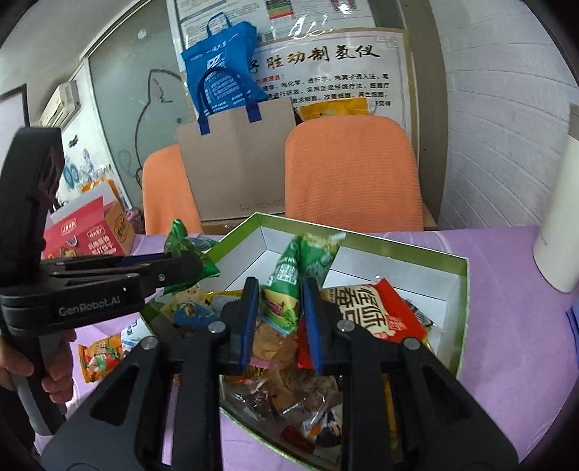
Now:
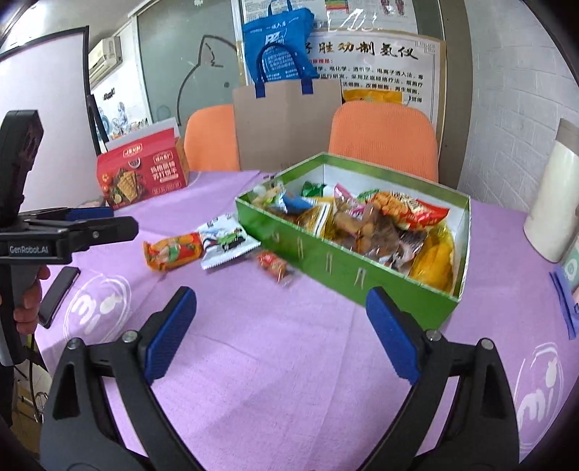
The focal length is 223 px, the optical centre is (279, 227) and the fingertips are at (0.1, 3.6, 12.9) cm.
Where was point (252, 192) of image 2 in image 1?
[155, 301]
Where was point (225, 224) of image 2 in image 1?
[141, 332]
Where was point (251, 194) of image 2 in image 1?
[154, 304]
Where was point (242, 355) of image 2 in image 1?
out of view
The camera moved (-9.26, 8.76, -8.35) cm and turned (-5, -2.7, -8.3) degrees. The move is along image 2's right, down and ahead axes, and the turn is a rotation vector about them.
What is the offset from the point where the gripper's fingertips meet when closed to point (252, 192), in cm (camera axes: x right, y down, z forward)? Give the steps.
Match in image 1: (155, 301)
Lens distortion: too large to triangulate
Estimated depth: about 29.5 cm
Right of the camera: about -3.6 cm
Down from the camera: about -4.8 cm
Offset = (right, down, depth) - fingertips = (-3.6, -4.8, 29.5) - (0.1, 3.6, 12.9) = (-3.7, -8.4, 16.6) cm
Would the fingertips close on that exact spot? no
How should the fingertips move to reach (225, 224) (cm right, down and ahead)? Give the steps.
Match in image 1: (141, 332)
Lens distortion: too large to triangulate
Estimated depth: about 30.7 cm
Right of the camera: about -7.6 cm
Down from the camera: about -0.5 cm
Offset = (right, down, depth) - fingertips = (-7.6, -0.5, 30.7) - (0.1, 3.6, 12.9) = (-7.7, -4.1, 17.8) cm
Would the fingertips close on that exact spot? no
